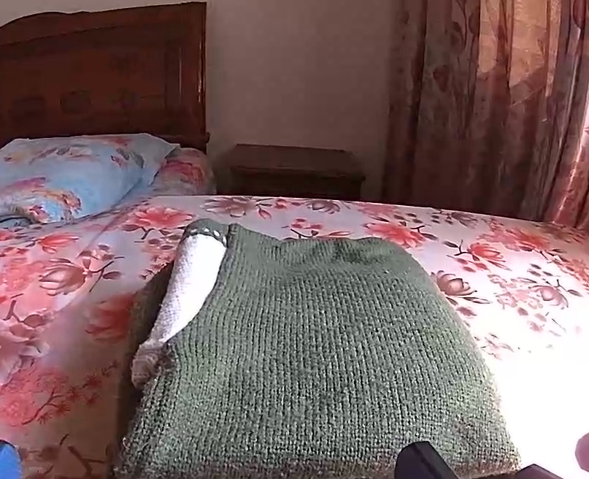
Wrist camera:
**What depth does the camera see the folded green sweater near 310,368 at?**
Roughly 21.7 cm.

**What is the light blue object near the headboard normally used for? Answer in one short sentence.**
It is a pillow, used to rest your head on while sleeping.

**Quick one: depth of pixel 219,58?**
Roughly 172.4 cm.

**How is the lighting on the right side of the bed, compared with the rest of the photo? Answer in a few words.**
Very bright and overexposed.

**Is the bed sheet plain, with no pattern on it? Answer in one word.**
No

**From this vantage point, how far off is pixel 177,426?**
Roughly 17.0 cm.

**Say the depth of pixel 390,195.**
Roughly 172.8 cm.

